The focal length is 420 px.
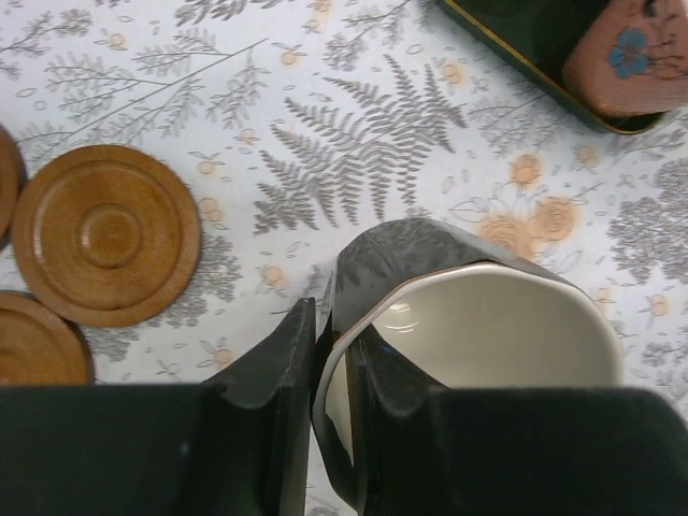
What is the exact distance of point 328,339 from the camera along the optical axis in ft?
0.378

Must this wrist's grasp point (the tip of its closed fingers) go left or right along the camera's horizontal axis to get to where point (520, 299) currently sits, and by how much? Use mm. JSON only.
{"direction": "right", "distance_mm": 55}

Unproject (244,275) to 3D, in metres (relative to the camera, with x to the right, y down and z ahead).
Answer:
(-0.058, 0.009, 0.268)

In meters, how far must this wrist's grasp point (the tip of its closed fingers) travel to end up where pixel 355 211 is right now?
0.135

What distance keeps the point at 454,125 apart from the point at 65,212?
0.250 m

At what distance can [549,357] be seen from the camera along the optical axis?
12.5 cm

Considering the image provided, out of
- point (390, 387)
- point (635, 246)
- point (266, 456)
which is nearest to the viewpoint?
point (266, 456)

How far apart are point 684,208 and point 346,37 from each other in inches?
10.29

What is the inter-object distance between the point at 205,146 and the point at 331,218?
9.1 cm

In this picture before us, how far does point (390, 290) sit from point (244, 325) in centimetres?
18.3

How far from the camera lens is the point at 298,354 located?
96mm

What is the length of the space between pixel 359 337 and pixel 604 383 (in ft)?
0.221

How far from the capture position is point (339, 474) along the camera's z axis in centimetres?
11.2

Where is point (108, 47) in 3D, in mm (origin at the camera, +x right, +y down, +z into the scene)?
(-142, -134, 260)

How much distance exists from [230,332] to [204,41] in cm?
18.5

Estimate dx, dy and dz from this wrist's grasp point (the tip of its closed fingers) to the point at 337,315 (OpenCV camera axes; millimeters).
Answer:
(2, -3, -31)

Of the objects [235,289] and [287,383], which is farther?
[235,289]

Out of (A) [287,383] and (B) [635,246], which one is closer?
(A) [287,383]

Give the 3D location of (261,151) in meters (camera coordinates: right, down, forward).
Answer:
(-0.047, -0.070, 0.268)

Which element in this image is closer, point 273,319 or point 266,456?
point 266,456

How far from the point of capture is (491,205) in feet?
0.920

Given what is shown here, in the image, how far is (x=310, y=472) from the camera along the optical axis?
0.890ft

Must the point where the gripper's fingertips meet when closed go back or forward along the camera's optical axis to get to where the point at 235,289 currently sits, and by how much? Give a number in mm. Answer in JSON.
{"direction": "forward", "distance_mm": 118}

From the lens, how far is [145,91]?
0.262 meters

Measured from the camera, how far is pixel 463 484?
30 millimetres

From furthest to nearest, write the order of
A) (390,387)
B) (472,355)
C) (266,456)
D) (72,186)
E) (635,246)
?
(635,246) → (72,186) → (472,355) → (390,387) → (266,456)

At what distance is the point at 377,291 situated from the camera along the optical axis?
0.108 meters
